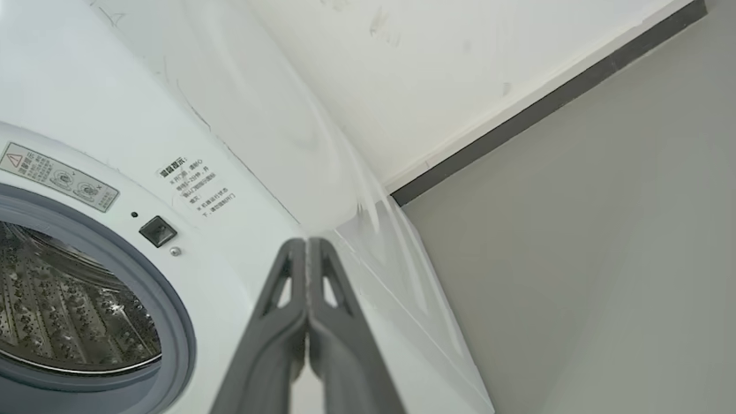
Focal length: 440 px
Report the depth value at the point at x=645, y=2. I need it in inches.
roughly 35.0 inches
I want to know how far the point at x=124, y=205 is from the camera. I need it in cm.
roughly 31.6 centimetres
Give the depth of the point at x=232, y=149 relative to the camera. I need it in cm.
roughly 29.5 centimetres
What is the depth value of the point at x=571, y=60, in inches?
roughly 36.5 inches
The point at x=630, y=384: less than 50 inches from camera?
yes
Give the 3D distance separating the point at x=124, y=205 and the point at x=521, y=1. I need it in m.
roughly 0.812 metres
